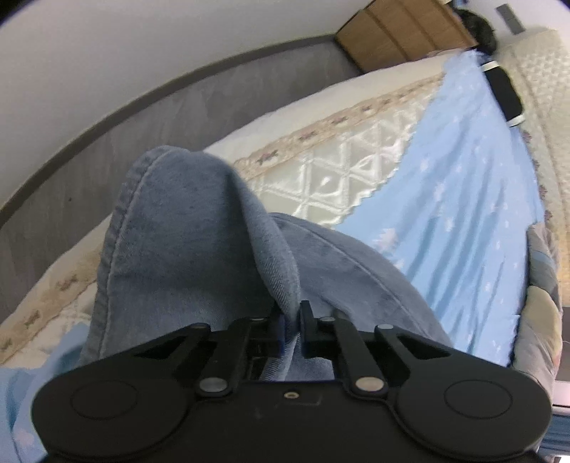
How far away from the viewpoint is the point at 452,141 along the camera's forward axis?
389 millimetres

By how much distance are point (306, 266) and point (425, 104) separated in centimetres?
37.1

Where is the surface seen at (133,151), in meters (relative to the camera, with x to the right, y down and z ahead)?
(-0.454, -0.260, 0.624)

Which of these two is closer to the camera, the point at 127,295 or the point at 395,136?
the point at 127,295

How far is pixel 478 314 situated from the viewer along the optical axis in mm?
396

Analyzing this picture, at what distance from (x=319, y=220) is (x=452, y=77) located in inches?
22.71

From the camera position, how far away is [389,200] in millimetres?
290

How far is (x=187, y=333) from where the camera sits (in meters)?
0.087

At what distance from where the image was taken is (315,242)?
0.700 ft

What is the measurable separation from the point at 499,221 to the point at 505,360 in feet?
1.306

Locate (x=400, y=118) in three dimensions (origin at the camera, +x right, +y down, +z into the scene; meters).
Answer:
(0.155, -0.176, 0.325)

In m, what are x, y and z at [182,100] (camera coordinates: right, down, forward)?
(-0.343, -0.442, 0.691)

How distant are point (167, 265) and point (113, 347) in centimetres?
7.0

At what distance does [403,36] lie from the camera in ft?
2.442

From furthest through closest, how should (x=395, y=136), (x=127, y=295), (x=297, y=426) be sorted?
(x=395, y=136) → (x=127, y=295) → (x=297, y=426)

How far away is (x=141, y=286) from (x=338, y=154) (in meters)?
0.225

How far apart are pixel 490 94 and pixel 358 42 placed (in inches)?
23.77

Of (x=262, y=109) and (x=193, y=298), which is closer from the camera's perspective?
(x=193, y=298)

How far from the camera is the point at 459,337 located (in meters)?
0.357

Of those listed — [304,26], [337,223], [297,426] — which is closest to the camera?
[297,426]

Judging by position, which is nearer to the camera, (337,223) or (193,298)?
(193,298)

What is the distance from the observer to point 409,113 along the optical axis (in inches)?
13.30

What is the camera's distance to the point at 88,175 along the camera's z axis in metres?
0.559
